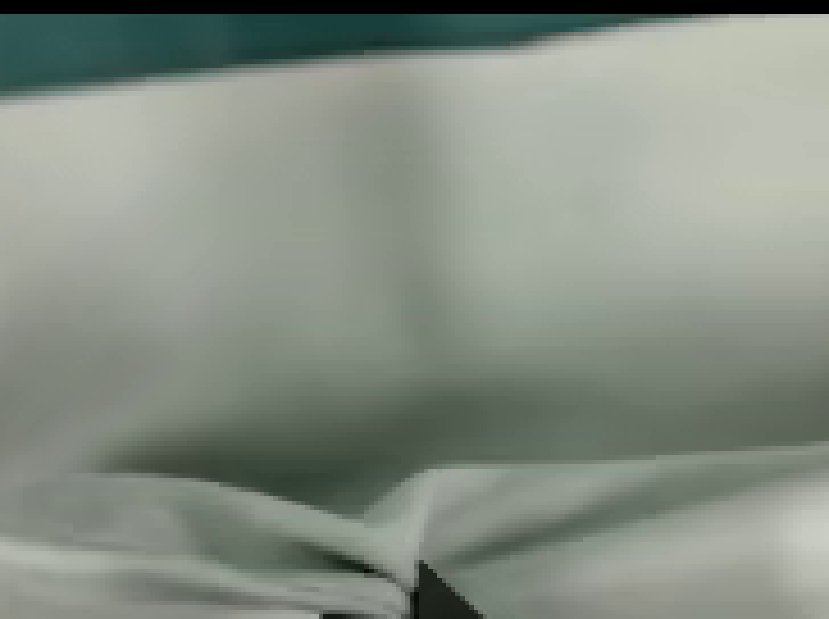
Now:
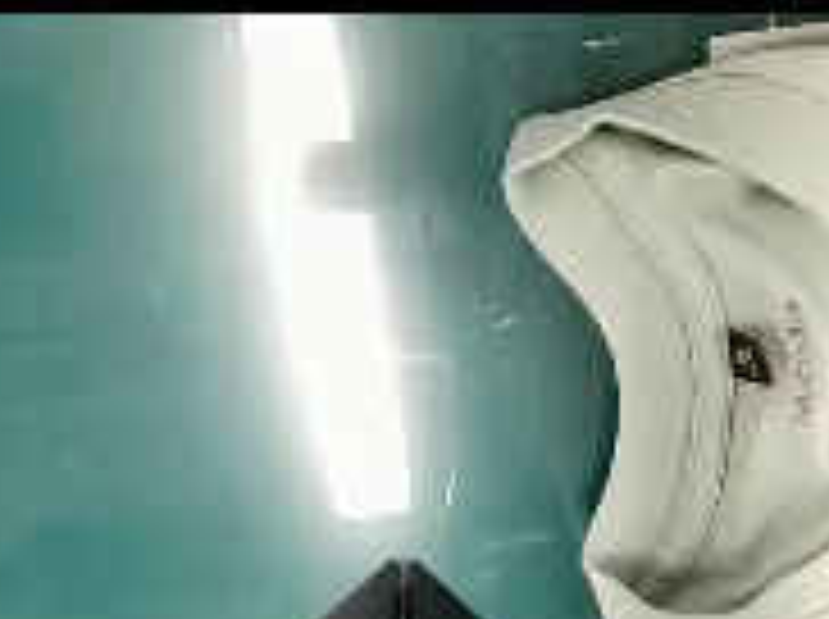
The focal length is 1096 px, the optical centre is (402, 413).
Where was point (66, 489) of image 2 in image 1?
out of view
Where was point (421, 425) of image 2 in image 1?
out of view
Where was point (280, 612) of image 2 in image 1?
out of view
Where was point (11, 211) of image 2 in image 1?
out of view
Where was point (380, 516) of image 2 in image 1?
out of view
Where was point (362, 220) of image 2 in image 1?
out of view
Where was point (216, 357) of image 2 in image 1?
out of view
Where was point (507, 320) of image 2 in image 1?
out of view
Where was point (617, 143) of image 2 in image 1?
out of view
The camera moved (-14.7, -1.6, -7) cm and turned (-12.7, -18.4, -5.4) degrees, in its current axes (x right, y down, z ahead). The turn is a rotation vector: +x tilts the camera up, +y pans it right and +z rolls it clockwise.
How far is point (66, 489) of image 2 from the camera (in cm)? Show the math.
In image 1: out of view, so can't triangulate
Estimated depth ~ 37.7 cm
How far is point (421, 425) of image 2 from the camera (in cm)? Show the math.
In image 1: out of view, so can't triangulate
Estimated depth ~ 35.8 cm
